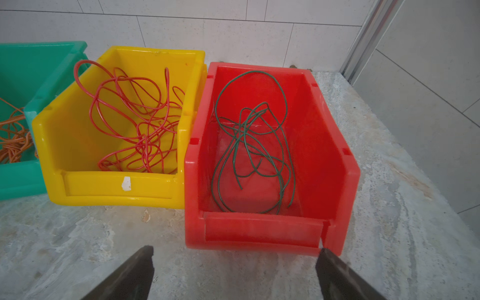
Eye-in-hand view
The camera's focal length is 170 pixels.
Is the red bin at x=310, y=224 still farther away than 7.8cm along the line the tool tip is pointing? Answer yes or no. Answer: no
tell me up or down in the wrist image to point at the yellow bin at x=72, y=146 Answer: Up, in the camera frame.
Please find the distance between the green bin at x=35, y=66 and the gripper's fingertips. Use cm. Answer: 33.1cm away.
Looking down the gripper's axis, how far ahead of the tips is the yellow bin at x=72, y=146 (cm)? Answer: 8.1cm more.
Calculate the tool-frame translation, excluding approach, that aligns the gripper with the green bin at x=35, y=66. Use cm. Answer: It's 26.0cm to the left and 9.2cm up.
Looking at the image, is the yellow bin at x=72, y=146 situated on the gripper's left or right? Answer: The answer is left.
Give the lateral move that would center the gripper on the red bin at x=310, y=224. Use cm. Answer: Should be 6.0cm to the right.
